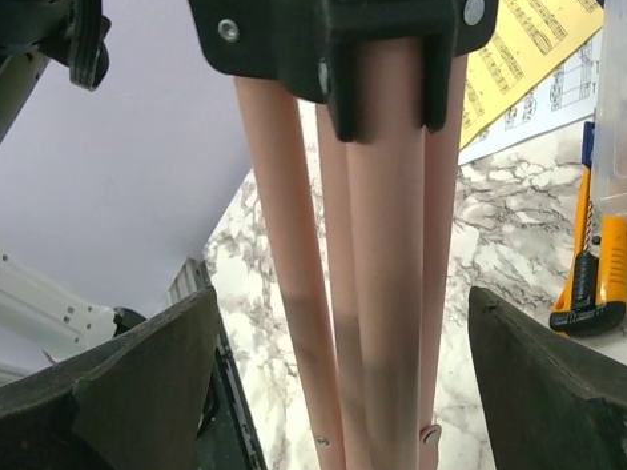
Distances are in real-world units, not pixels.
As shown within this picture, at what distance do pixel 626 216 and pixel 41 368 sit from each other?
937 mm

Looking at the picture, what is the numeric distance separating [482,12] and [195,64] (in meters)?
0.78

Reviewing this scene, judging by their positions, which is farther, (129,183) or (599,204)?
(129,183)

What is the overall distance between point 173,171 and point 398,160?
32.21 inches

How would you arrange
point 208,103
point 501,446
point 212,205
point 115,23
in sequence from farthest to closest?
point 212,205 > point 208,103 > point 115,23 > point 501,446

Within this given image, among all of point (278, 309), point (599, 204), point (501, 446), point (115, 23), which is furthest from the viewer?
point (115, 23)

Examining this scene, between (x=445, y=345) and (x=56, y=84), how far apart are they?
0.69 m

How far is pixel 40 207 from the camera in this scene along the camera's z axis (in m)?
0.83

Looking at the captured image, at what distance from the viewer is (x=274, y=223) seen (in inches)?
5.38

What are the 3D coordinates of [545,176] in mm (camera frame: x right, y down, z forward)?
(154, -39, 335)

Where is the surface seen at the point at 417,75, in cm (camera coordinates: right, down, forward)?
(1.7, -2.6, 8.2)

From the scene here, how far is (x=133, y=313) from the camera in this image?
0.64m

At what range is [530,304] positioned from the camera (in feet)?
0.99

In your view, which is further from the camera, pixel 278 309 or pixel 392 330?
pixel 278 309

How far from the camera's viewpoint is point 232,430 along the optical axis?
1.803 ft

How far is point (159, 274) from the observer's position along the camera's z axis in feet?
3.06

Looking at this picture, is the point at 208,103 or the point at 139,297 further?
the point at 139,297

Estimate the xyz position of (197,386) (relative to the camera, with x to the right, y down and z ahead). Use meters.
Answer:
(-0.029, 0.038, 0.133)

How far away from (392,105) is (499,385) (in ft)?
0.22

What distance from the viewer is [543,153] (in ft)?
1.13

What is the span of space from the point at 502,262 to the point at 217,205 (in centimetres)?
64.4

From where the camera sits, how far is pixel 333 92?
82 millimetres

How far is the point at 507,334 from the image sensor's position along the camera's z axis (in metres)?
0.10
